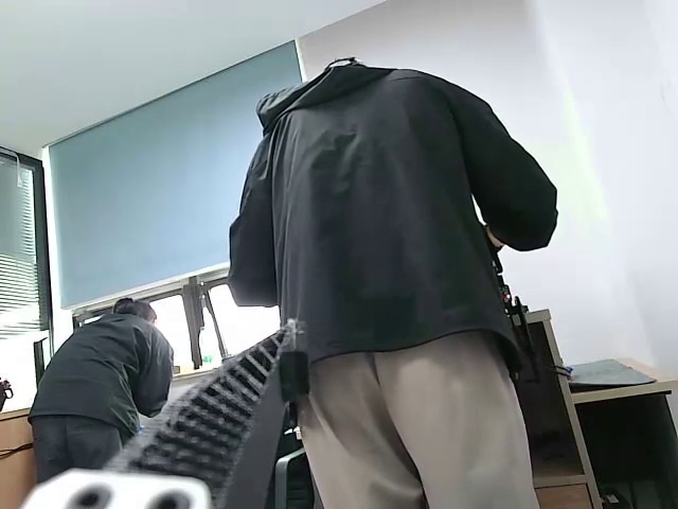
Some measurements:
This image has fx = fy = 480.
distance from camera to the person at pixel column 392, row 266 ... 2.1 feet
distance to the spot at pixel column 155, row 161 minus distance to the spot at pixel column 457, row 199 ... 6.4 feet
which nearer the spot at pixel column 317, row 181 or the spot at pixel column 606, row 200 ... the spot at pixel column 317, row 181
